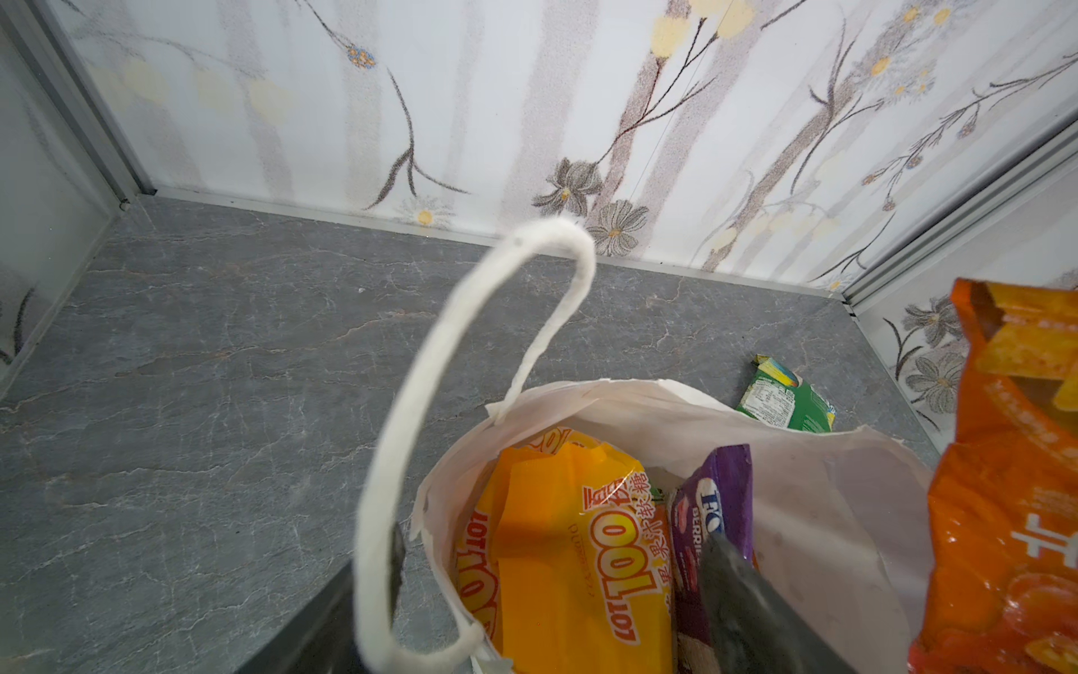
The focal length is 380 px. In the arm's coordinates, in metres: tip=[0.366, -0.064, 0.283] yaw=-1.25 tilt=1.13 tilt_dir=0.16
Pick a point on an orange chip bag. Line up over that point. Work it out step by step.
Orange chip bag: pixel (994, 635)
Where the gripper would land: (474, 588)
Offset right in the image ≈ 0.163 m
Offset up in the image ≈ -0.018 m
Image right, in the arm's axes = (cos(yaw), sin(yaw)) = (cos(-1.25), sin(-1.25)) = (0.315, -0.949)
Image up, in the arm's axes = (-sin(yaw), cos(yaw)) = (0.949, 0.315)
Move = offset right * image right + offset up * image up = 0.163 * (0.315, -0.949) + (-0.018) * (0.949, 0.315) = (0.034, -0.160) m
Goal = tip + move = (0.366, -0.064) + (0.034, -0.160) = (0.400, -0.224) m
Distance to move = sqrt(0.034^2 + (-0.160)^2) = 0.164 m
Lined up to begin with (within 0.02 m)? 0.164 >= 0.02, so no
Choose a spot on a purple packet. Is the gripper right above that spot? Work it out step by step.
Purple packet: pixel (713, 499)
Where the gripper would land: (474, 588)
Offset right in the image ≈ 0.094 m
Offset up in the image ≈ 0.029 m
Image right, in the arm's axes = (cos(yaw), sin(yaw)) = (cos(-1.25), sin(-1.25)) = (0.315, -0.949)
Image up, in the arm's axes = (-sin(yaw), cos(yaw)) = (0.949, 0.315)
Move = offset right * image right + offset up * image up = 0.094 * (0.315, -0.949) + 0.029 * (0.949, 0.315) = (0.057, -0.080) m
Goal = tip + move = (0.366, -0.064) + (0.057, -0.080) = (0.423, -0.144) m
Distance to move = sqrt(0.057^2 + (-0.080)^2) = 0.098 m
Lined up (within 0.02 m)? 0.098 >= 0.02, so no
